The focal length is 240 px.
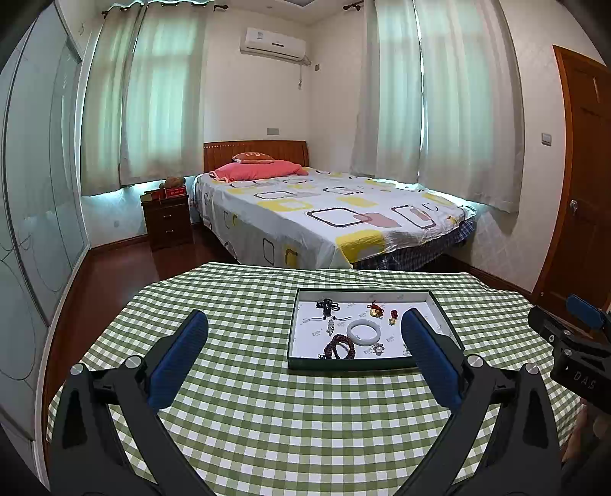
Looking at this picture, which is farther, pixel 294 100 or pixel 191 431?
pixel 294 100

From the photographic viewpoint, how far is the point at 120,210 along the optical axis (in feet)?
6.05

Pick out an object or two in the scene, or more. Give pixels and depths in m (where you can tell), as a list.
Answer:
- bed (325, 217): 0.944 m
- white bangle (364, 332)
- dark nightstand (167, 221): 1.902 m
- dark red bead bracelet (339, 346)
- dark green tray (345, 366): 0.351 m

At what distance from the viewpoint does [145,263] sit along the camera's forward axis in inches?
66.29

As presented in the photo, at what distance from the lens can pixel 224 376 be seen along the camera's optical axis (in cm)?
33.6

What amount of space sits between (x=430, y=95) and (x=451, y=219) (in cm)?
109.5

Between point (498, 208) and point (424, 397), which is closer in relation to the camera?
point (424, 397)

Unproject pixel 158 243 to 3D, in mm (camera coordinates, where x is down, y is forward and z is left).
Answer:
(-29, 1909, 1392)

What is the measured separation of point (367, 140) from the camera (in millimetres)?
2077

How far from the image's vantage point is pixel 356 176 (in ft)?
7.65

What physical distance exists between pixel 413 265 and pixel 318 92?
8.411 ft

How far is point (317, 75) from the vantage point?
2.45 meters

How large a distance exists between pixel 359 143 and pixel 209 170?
1.59m

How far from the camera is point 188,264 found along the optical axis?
171.1 centimetres

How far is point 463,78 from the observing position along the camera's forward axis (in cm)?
112.4

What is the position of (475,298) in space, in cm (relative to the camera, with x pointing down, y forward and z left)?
(14.8, 53.0, -48.0)

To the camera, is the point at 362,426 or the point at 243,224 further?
the point at 243,224

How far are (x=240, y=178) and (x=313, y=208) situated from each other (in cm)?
123.9
